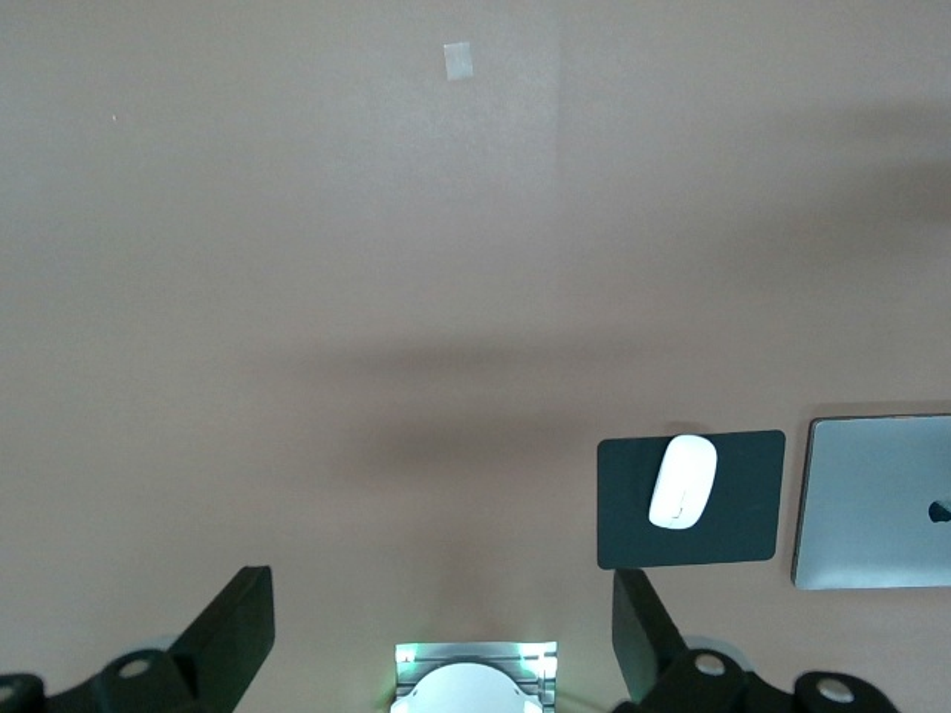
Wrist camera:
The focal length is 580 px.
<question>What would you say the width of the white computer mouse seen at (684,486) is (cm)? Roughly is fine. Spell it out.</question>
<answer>six centimetres</answer>
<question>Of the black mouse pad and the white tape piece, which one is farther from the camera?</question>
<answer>the black mouse pad</answer>
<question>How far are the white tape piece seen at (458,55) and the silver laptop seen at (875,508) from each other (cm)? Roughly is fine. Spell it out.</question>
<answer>sixty-six centimetres</answer>
